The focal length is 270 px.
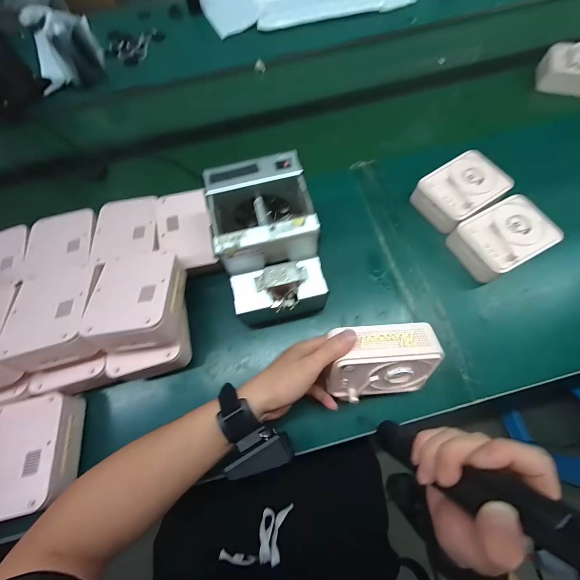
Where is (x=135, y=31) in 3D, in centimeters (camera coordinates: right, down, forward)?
(-44.3, -74.1, 77.9)

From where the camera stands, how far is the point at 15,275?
40.2cm

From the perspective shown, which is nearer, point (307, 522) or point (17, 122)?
point (307, 522)

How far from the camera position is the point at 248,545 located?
38.3cm

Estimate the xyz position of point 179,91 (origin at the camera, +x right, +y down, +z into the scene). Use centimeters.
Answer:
(-26.1, -46.7, 63.9)

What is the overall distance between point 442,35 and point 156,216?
80.6 centimetres

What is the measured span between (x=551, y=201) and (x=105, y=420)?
95.1cm

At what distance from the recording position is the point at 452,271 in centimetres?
44.3

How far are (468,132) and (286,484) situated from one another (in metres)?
0.883

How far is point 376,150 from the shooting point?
31.60 inches

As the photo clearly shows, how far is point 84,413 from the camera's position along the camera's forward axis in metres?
0.389

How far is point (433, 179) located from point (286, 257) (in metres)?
0.293

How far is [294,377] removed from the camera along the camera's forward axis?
0.943 feet

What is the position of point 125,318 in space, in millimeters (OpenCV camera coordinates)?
(-190, 33, 315)

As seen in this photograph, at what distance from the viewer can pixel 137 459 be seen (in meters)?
0.277

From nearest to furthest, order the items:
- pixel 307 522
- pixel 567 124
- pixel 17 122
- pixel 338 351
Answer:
1. pixel 338 351
2. pixel 307 522
3. pixel 567 124
4. pixel 17 122

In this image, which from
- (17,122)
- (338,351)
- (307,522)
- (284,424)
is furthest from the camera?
(17,122)

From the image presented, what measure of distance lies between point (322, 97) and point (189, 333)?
0.741m

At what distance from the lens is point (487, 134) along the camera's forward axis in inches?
26.23

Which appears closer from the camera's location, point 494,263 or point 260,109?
point 494,263

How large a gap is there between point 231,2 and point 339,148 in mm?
480

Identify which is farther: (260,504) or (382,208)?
(382,208)

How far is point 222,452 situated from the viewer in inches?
11.58
